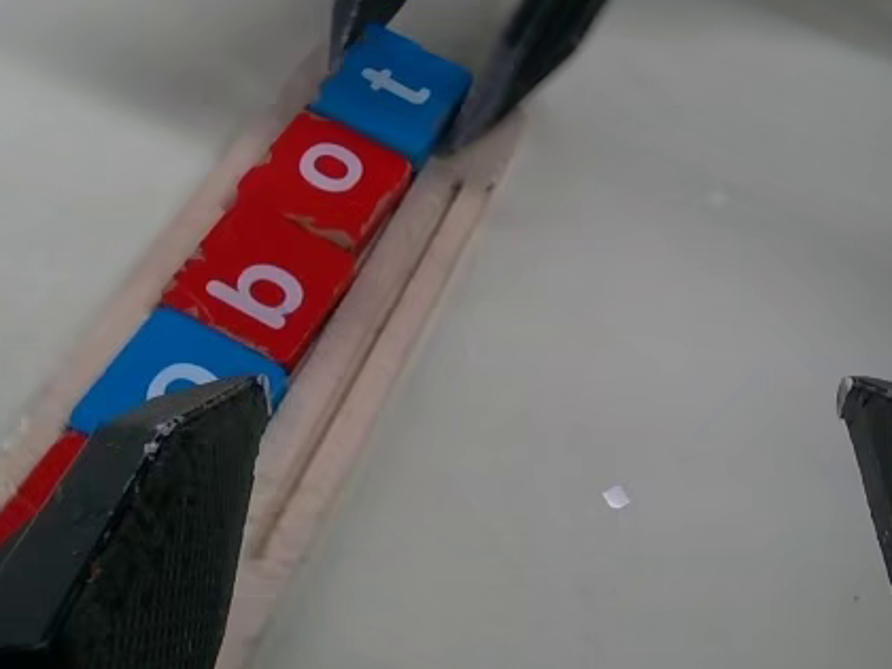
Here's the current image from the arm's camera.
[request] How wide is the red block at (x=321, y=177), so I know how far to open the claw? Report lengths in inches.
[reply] About 1.2 inches.
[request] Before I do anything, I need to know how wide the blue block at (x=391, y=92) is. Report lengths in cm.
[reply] About 2.9 centimetres.
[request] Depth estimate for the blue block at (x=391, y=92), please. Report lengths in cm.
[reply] About 20.7 centimetres.
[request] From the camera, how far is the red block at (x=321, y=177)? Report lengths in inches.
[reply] About 7.6 inches.
